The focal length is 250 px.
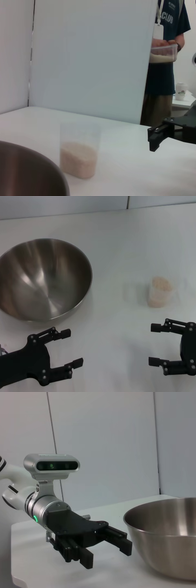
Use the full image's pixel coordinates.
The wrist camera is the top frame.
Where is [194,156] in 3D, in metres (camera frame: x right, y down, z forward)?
(0.212, 0.129, 0.550)

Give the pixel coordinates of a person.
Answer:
(160, 79)

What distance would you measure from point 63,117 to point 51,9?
0.35 metres

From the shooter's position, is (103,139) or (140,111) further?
(140,111)

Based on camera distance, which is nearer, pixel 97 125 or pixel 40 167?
pixel 40 167

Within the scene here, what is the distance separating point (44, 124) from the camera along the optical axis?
674 millimetres

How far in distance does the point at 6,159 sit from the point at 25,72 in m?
0.53

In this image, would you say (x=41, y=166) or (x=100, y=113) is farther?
(x=100, y=113)

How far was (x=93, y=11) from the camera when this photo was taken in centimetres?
77.4

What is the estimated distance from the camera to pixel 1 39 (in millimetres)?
683

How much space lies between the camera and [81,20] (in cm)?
78.8

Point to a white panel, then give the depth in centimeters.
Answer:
(89, 57), 79.7 centimeters

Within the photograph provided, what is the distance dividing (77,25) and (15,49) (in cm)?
20.4

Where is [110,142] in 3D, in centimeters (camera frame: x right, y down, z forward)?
(2.9, 10.5, 57.9)

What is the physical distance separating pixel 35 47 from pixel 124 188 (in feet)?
2.00

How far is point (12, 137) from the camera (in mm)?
546

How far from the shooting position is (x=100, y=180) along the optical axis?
1.299 ft

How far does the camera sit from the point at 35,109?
0.82 metres

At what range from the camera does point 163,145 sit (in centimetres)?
60.3
